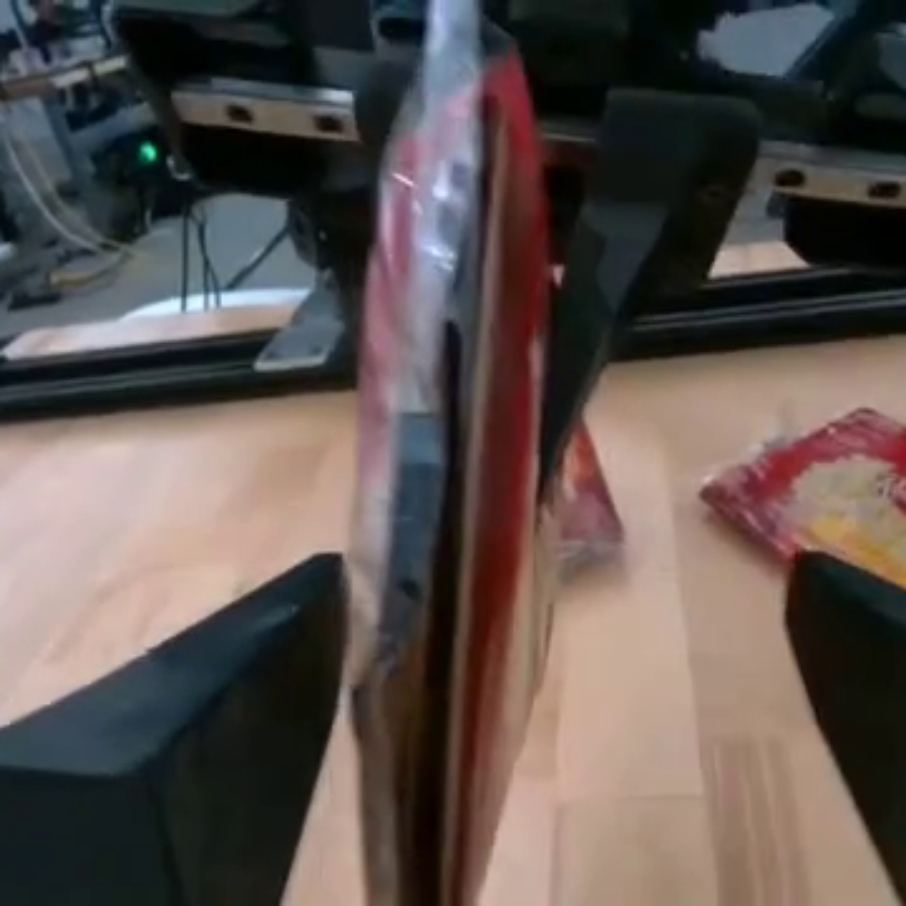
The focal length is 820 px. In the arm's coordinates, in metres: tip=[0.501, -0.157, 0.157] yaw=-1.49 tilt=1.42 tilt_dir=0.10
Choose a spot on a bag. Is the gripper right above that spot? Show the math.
Bag: at (454, 454)
Going straight down, the gripper lands: below the picture
Error right in the picture ≈ -0.008 m
Error up in the picture ≈ -0.025 m (measured in the arm's xy plane; from this camera angle, the point appears above the landing spot)
Picture right, in the arm's axes = (cos(yaw), sin(yaw)) = (cos(-1.49), sin(-1.49)) = (0.081, -0.997)
Picture up, in the arm's axes = (-sin(yaw), cos(yaw)) = (0.997, 0.081)
Move = error right * picture right + error up * picture up = -0.008 * (0.081, -0.997) + (-0.025) * (0.997, 0.081) = (-0.026, 0.006) m
Goal = tip + move = (0.501, -0.157) + (-0.026, 0.006) = (0.475, -0.151) m
Length of the move = sqrt((-0.026)^2 + 0.006^2) = 0.027 m
Lined up (within 0.02 m)? 0.027 >= 0.02, so no
